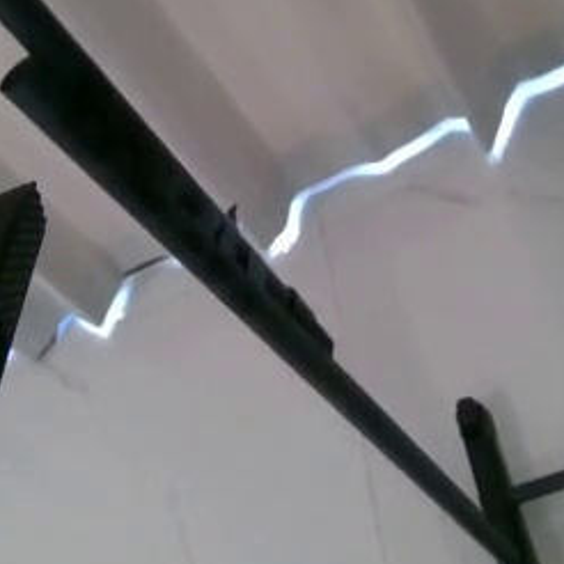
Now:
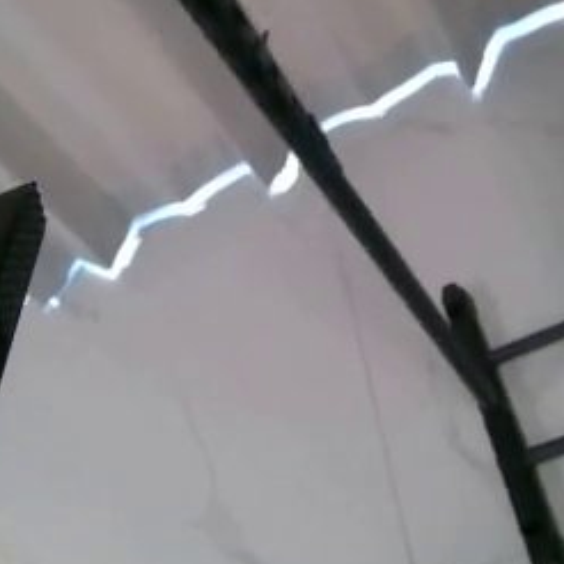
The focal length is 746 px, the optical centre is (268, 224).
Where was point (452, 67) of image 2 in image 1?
[465, 125]
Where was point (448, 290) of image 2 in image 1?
[463, 405]
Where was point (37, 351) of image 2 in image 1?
[22, 424]
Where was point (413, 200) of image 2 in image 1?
[426, 282]
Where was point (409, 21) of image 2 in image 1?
[417, 73]
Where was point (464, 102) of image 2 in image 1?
[481, 167]
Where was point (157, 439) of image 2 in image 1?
[142, 546]
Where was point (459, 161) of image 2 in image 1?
[477, 238]
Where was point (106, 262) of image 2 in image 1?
[96, 319]
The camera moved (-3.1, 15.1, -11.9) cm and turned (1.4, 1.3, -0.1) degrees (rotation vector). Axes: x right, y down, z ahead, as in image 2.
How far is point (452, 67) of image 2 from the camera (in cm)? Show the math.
Match in image 1: (465, 125)
Lens distortion: small
Without the rotation = (465, 125) rotated by (-1.4, -1.3, 0.1) degrees = (447, 144)
Parallax in y = 144 - 67 = 77 px
Pixels from centre = 144 - 224 = -80 px
Depth = (focal length * move down - pixels from centre * move ahead) / parallax = (746 * 15.1 - (-80) * (-11.9)) / 77 = (11264.6 - 952) / 77 = 10312.6 / 77 = 133.9 cm
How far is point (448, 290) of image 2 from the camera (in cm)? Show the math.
Match in image 1: (463, 405)
Lens distortion: small
Without the rotation = (463, 405) rotated by (-1.4, -1.3, 0.1) degrees = (446, 424)
Parallax in y = 424 - 290 = 134 px
Pixels from centre = 424 - 224 = 200 px
Depth = (focal length * move down - pixels from centre * move ahead) / parallax = (746 * 15.1 - 200 * (-11.9)) / 134 = (11264.6 - (-2380)) / 134 = 13644.6 / 134 = 101.8 cm
